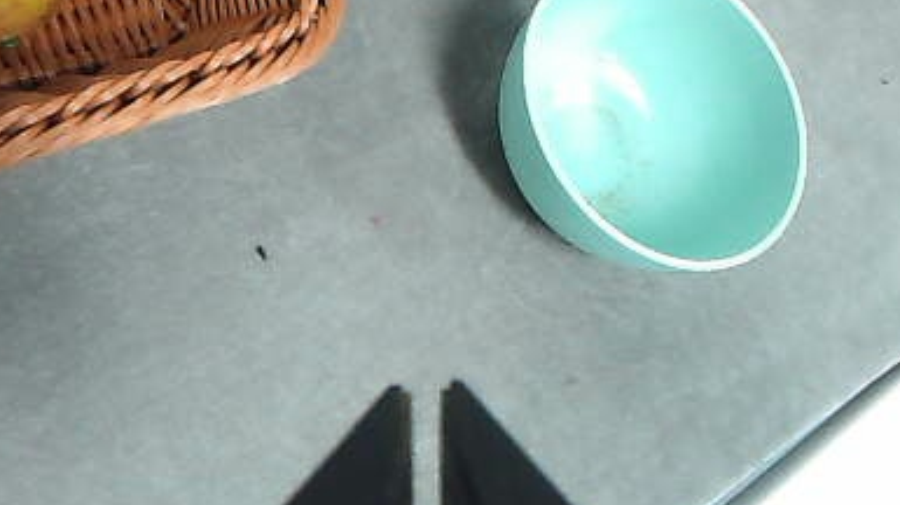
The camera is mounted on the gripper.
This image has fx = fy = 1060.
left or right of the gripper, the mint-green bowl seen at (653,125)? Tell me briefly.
Looks like right.
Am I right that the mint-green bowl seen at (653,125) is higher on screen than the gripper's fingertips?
Yes.
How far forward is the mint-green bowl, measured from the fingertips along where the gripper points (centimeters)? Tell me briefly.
30.8 cm forward.
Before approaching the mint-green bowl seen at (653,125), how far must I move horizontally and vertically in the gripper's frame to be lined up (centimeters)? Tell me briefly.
Go 9.1 cm right and 6.8 cm down.
